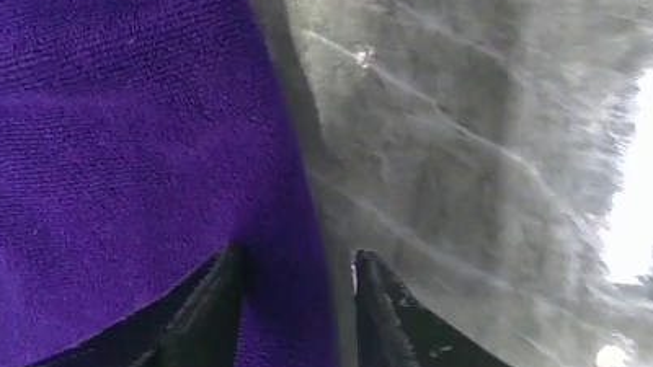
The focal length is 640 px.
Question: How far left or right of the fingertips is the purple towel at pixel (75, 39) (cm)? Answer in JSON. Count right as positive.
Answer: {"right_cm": -5.0}

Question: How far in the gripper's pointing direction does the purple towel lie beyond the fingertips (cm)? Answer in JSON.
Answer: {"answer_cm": 3.5}

